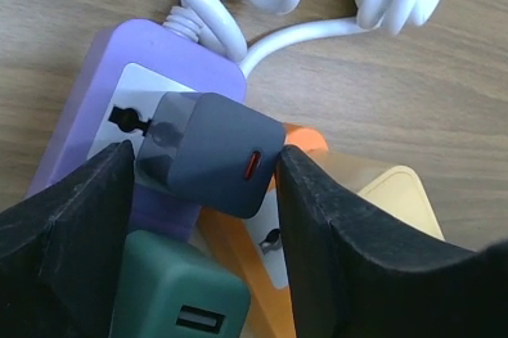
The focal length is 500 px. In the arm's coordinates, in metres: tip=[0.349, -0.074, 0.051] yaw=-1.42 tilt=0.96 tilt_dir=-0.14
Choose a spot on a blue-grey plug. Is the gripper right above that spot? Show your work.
Blue-grey plug: pixel (210, 153)
Spot straight below the gripper: (203, 153)
Gap right in the picture ≈ -0.005 m
Gap up in the picture ≈ 0.001 m
Picture right, in the arm's axes = (cos(yaw), sin(yaw)) = (cos(-1.42), sin(-1.42)) = (0.150, -0.989)
Picture up, in the arm's axes = (-sin(yaw), cos(yaw)) = (0.989, 0.150)
Move = gap right × picture right + gap up × picture up = -0.005 × (0.150, -0.989) + 0.001 × (0.989, 0.150) = (0.000, 0.005) m
Target = tip + move = (0.349, -0.074) + (0.000, 0.005) = (0.349, -0.069) m
Distance to move = √(0.000² + 0.005²) = 0.005 m
Lined up (within 0.02 m)? 0.005 < 0.02, so yes
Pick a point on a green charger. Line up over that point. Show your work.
Green charger: pixel (175, 324)
Spot straight below the gripper: (203, 153)
Gap right in the picture ≈ -0.019 m
Gap up in the picture ≈ -0.034 m
Picture right, in the arm's axes = (cos(yaw), sin(yaw)) = (cos(-1.42), sin(-1.42)) = (0.150, -0.989)
Picture up, in the arm's axes = (-sin(yaw), cos(yaw)) = (0.989, 0.150)
Move = gap right × picture right + gap up × picture up = -0.019 × (0.150, -0.989) + (-0.034) × (0.989, 0.150) = (-0.036, 0.014) m
Target = tip + move = (0.349, -0.074) + (-0.036, 0.014) = (0.313, -0.060) m
Distance to move = √((-0.036)² + 0.014²) = 0.039 m
Lined up already (within 0.02 m)? 0.039 ≥ 0.02, so no
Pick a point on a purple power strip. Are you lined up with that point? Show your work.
Purple power strip: pixel (94, 121)
Spot straight below the gripper: (203, 153)
Gap right in the picture ≈ -0.031 m
Gap up in the picture ≈ 0.010 m
Picture right, in the arm's axes = (cos(yaw), sin(yaw)) = (cos(-1.42), sin(-1.42)) = (0.150, -0.989)
Picture up, in the arm's axes = (-sin(yaw), cos(yaw)) = (0.989, 0.150)
Move = gap right × picture right + gap up × picture up = -0.031 × (0.150, -0.989) + 0.010 × (0.989, 0.150) = (0.005, 0.032) m
Target = tip + move = (0.349, -0.074) + (0.005, 0.032) = (0.354, -0.042) m
Distance to move = √(0.005² + 0.032²) = 0.032 m
Lined up (within 0.02 m)? 0.032 ≥ 0.02, so no
